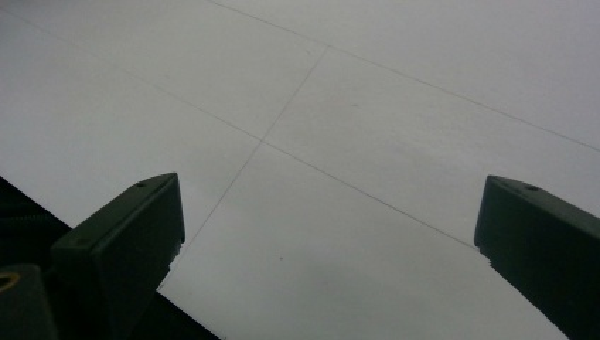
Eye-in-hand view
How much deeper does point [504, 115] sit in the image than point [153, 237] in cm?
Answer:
12.3
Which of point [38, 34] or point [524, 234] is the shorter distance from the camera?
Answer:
point [524, 234]
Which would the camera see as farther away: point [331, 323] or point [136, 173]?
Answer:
point [136, 173]
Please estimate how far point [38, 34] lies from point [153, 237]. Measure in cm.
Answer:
29.5
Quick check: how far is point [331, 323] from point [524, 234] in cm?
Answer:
11.2
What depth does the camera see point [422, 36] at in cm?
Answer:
23.0
